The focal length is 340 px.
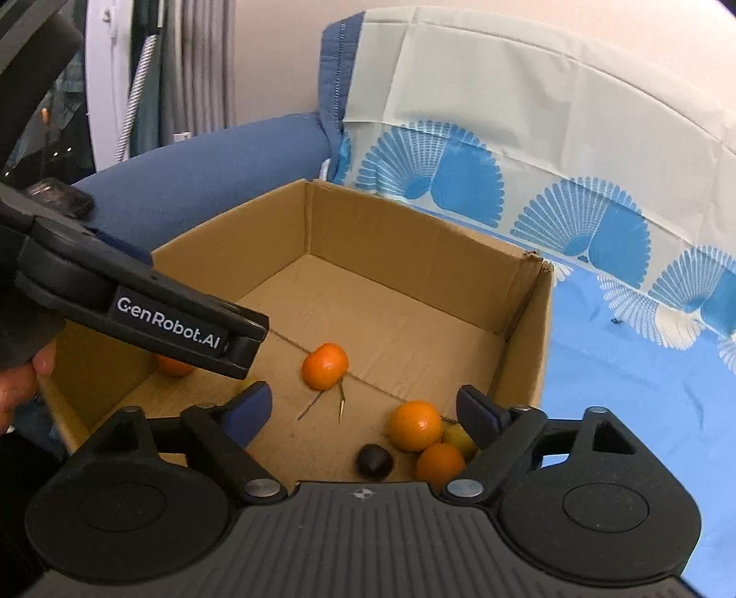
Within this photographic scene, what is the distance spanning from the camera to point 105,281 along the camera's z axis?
0.075 m

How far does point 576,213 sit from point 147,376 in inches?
25.21

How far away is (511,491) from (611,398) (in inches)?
14.91

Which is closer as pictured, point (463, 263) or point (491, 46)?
point (463, 263)

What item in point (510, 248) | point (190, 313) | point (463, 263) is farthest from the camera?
point (463, 263)

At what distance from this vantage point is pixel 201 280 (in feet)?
0.962

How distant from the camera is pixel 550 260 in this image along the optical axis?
519mm

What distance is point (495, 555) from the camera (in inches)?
1.53

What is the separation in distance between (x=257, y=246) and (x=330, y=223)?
92 millimetres

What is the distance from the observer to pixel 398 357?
318 millimetres

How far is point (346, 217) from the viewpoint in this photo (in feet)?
1.238

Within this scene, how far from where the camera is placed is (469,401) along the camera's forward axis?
0.400 ft

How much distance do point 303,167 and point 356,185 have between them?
119 millimetres

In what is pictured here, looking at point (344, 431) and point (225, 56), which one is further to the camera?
point (225, 56)

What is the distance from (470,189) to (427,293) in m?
0.281

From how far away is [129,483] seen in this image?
5.0cm

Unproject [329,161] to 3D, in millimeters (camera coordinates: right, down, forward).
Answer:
(-64, -265, 586)

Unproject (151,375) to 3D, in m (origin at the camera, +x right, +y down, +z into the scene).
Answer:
(-0.190, 0.060, 0.262)

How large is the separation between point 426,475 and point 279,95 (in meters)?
0.961

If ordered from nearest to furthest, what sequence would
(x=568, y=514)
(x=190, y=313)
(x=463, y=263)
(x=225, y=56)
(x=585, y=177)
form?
(x=568, y=514), (x=190, y=313), (x=463, y=263), (x=585, y=177), (x=225, y=56)

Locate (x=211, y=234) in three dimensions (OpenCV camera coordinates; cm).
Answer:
(-13.8, -6.6, 28.5)

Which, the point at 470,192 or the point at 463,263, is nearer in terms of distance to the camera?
the point at 463,263

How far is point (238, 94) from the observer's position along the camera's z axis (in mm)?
849
